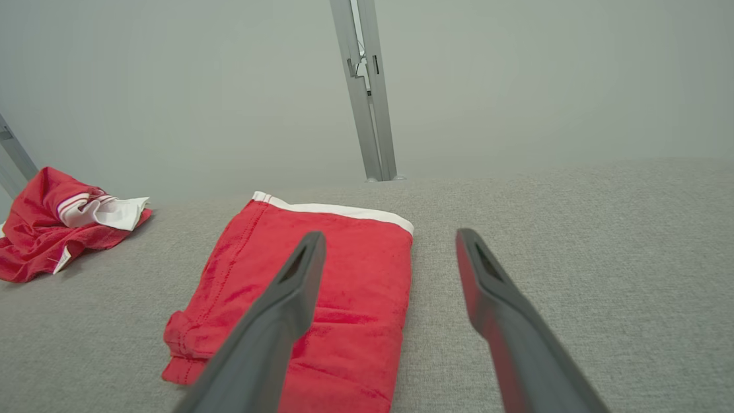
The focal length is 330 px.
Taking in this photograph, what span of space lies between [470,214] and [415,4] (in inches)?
18.03

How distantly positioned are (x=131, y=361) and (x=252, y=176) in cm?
63.7

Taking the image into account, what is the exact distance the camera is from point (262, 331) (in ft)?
0.233

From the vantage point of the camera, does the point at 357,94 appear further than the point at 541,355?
Yes

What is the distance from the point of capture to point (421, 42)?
0.625 meters

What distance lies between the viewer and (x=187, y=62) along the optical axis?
2.367 feet

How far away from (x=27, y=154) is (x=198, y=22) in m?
0.719

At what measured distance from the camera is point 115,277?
13.80 inches

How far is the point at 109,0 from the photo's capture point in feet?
2.239

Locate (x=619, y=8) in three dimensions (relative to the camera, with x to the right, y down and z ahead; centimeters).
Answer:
(43.8, -34.5, 54.1)

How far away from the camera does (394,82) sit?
0.671 metres

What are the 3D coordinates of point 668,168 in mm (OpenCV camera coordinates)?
(362, -46, 372)

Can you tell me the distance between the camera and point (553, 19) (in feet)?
1.863

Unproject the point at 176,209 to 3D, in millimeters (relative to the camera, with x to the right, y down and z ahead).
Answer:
(-282, 5, 493)

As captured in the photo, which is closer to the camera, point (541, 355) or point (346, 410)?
point (541, 355)

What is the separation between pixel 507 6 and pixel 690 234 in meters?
0.493

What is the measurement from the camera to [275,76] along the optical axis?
0.706 meters

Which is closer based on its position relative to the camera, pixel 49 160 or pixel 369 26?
pixel 369 26

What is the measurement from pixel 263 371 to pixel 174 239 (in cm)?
39.6

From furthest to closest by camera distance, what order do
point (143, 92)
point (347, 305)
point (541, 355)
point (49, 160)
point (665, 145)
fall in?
point (49, 160) → point (143, 92) → point (665, 145) → point (347, 305) → point (541, 355)

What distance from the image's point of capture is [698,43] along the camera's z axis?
54.1cm

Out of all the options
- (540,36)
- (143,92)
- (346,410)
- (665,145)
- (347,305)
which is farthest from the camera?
(143,92)

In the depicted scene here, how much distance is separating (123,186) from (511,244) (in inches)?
41.07
